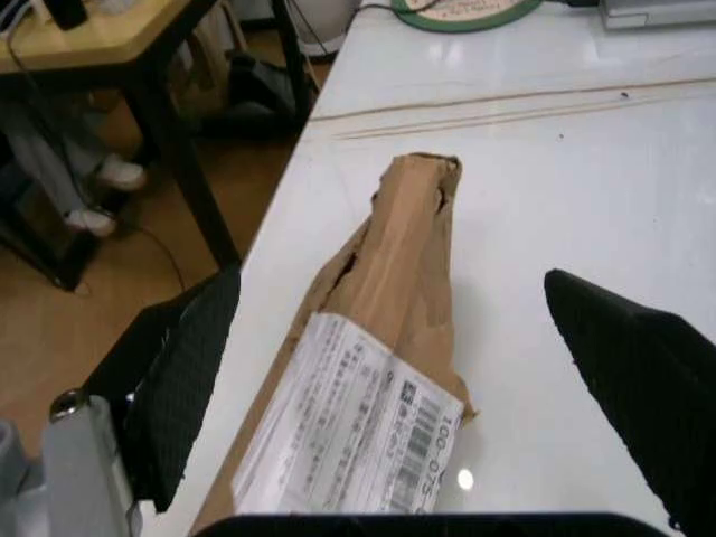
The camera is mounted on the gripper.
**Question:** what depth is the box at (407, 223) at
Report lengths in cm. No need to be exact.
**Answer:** 16

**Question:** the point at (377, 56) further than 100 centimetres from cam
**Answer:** No

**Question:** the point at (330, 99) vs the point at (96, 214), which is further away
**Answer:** point at (96, 214)

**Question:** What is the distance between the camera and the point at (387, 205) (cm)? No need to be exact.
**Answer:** 17

